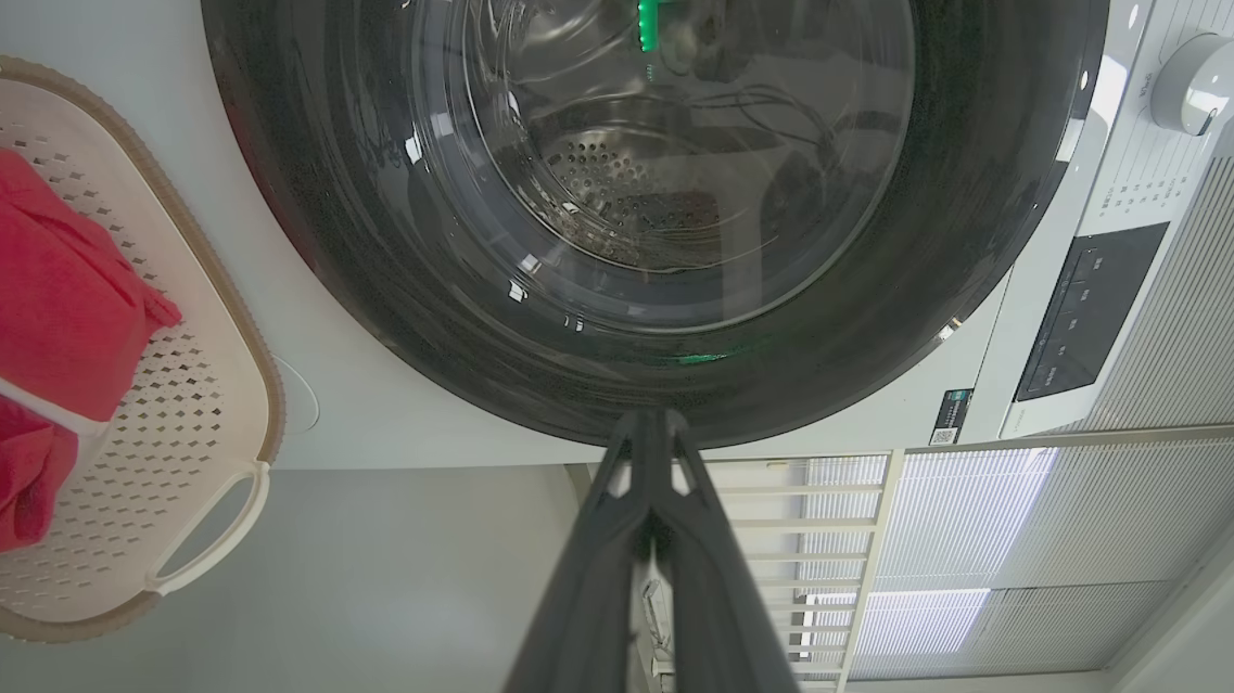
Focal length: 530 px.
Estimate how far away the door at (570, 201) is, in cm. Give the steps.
Actual size ≈ 47.3 cm
Opposite edges: (267, 201), (1050, 201)
Size in pixels = 1050 - 267 = 783 px
Distance from the camera = focal length · actual size / size in pixels = 530 · 47.3 / 783 = 32.0 cm
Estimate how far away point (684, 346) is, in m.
0.411
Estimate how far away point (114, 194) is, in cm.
32.5
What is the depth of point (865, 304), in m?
0.370
